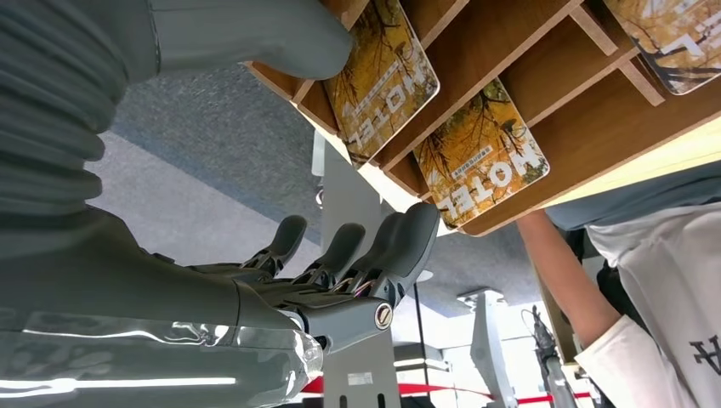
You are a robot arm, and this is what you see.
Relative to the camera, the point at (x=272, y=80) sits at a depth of 150 millimeters.
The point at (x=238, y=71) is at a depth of 1074 millimeters.
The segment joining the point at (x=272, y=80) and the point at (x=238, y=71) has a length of 1039 millimeters.
